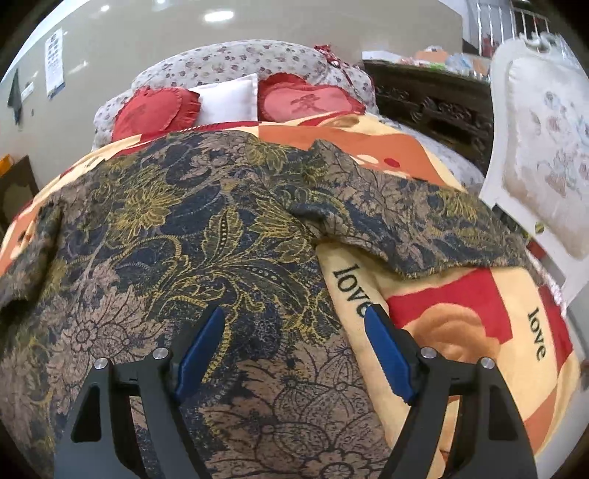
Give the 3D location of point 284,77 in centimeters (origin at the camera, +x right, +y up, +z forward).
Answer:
(-4.4, 68.8, 73.3)

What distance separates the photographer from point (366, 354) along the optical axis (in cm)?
13.4

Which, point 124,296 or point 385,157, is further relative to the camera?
point 385,157

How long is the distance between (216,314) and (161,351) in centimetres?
3.6

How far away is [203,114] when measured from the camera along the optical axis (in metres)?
0.610

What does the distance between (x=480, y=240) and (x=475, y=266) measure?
3.9 centimetres

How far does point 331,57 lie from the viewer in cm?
77.5

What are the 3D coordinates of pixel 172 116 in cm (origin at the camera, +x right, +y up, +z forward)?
(-38.3, 40.8, 54.6)

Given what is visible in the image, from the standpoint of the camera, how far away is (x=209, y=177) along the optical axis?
22.0cm

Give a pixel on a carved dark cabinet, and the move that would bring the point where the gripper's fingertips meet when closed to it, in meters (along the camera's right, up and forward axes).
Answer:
[434,99], offset (0.605, 0.679, 0.557)

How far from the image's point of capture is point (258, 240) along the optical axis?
18.0cm

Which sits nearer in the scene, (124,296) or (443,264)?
(124,296)

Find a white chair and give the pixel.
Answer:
(537, 140)

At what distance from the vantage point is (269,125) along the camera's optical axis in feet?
1.042

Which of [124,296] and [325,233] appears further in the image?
[325,233]

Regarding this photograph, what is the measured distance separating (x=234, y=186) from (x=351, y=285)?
0.476ft

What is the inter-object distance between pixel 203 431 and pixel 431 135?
114.2 centimetres

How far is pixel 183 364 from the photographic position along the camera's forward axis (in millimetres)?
66

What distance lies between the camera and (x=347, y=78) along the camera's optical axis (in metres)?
0.795
